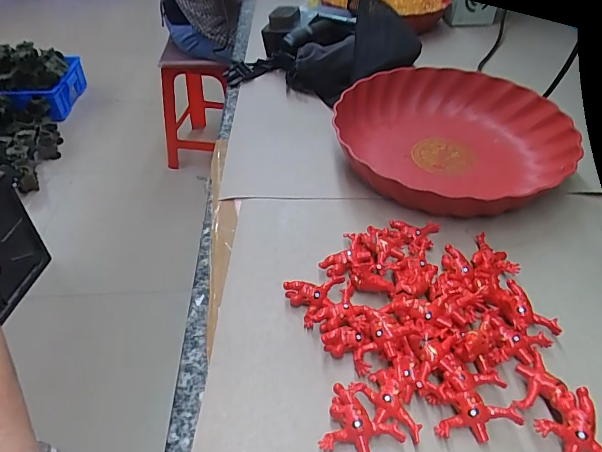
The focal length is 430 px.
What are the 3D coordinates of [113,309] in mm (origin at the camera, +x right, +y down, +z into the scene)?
(-586, 260, 1360)

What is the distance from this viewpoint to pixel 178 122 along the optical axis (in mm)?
2056

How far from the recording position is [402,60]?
64.6 centimetres

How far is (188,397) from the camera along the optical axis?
0.297 m

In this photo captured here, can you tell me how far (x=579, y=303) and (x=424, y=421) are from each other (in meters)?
0.182

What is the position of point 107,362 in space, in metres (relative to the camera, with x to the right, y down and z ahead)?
(-0.643, 0.455, 1.449)

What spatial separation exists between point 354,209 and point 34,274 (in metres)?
1.290

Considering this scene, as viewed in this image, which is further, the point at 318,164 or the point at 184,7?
the point at 184,7

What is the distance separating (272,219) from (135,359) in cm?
125.2

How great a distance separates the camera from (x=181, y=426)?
28.2 cm

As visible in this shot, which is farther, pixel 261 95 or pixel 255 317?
pixel 261 95

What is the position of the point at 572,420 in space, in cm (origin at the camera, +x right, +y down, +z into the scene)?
(16.3, 11.7, 26.1)

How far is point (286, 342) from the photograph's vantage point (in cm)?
31.9

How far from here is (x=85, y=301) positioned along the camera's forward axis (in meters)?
1.340

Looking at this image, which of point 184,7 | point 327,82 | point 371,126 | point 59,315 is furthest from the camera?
point 184,7

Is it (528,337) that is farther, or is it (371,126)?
(371,126)

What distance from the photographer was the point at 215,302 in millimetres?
351

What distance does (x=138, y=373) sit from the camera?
1.474 m

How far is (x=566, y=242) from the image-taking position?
0.412 meters

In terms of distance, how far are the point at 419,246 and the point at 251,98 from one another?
40.1 cm

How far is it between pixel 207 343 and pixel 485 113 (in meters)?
0.447

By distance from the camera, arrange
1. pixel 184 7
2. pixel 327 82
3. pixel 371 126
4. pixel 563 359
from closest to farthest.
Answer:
pixel 563 359
pixel 371 126
pixel 327 82
pixel 184 7

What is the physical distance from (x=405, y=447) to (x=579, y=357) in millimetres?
155
